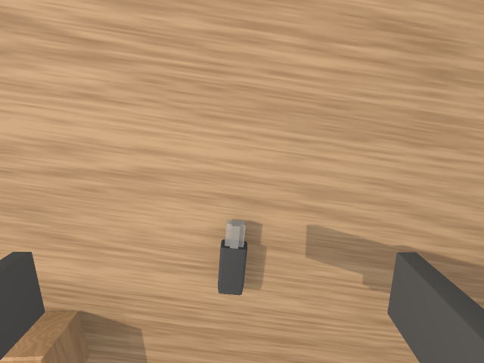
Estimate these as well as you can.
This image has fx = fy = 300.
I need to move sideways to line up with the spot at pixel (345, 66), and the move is 6.3 cm right.
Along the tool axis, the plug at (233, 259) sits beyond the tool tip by 8.2 cm.
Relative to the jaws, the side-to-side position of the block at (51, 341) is 10.9 cm left.
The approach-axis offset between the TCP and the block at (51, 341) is 6.7 cm.
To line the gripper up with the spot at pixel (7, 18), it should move 11.5 cm left and 9.5 cm up.
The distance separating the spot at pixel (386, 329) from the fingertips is 17.8 cm.
